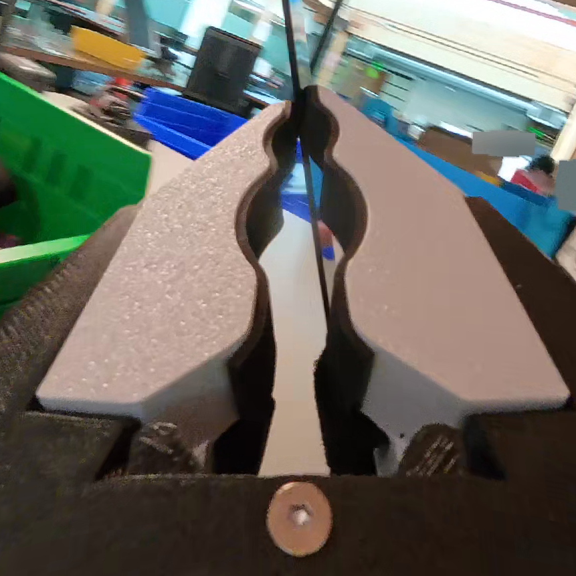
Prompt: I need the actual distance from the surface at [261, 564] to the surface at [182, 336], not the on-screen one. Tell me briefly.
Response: 30 millimetres or so.

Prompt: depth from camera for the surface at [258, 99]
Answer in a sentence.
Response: It's roughly 3943 millimetres from the lens.

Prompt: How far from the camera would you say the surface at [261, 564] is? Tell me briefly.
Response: Maybe 55 millimetres.

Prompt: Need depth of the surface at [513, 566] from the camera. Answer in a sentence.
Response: It's roughly 54 millimetres from the lens.

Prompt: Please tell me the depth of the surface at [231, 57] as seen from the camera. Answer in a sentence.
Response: That's 1941 millimetres.

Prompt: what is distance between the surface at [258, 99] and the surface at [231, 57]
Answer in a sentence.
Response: They're about 2085 millimetres apart.

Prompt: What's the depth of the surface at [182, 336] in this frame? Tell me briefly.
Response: About 76 millimetres from the camera.

